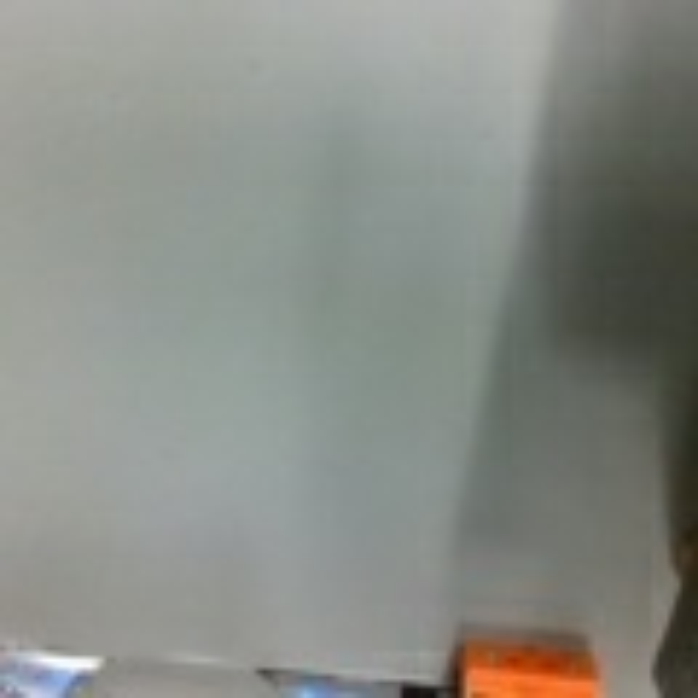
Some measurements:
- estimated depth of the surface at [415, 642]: 38 cm
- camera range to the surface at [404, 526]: 36 cm
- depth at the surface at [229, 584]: 37 cm
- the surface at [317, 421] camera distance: 34 cm
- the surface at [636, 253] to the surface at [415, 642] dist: 19 cm
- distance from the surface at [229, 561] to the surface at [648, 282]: 20 cm
